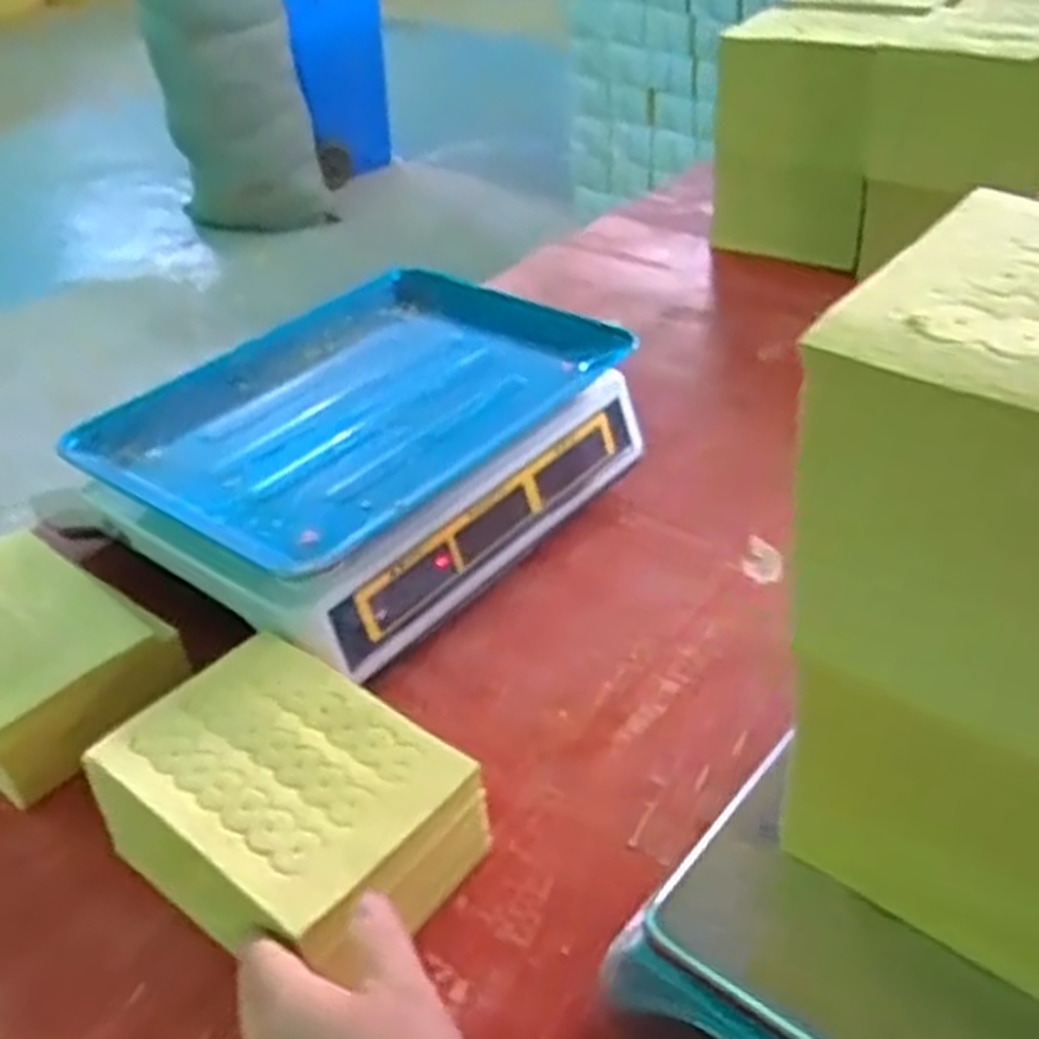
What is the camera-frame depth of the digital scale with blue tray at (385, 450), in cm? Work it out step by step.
Opposite edges: (161, 568), (632, 332)
Real span across the line of sight ≈ 36.6 cm
Apparent span = √((632 - 161)² + (568 - 332)²) = 527 px
Focal length ≈ 1040 px
Distance from the camera = focal length × real span / apparent span = 1040 × 36.6 / 527 = 72.2 cm
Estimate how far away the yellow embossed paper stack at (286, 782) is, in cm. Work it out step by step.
Opposite edges: (160, 697), (420, 929)
Real span across the line of sight ≈ 16.7 cm
Apparent span = √((420 - 160)² + (929 - 697)²) = 348 px
Distance from the camera = focal length × real span / apparent span = 1040 × 16.7 / 348 = 49.9 cm
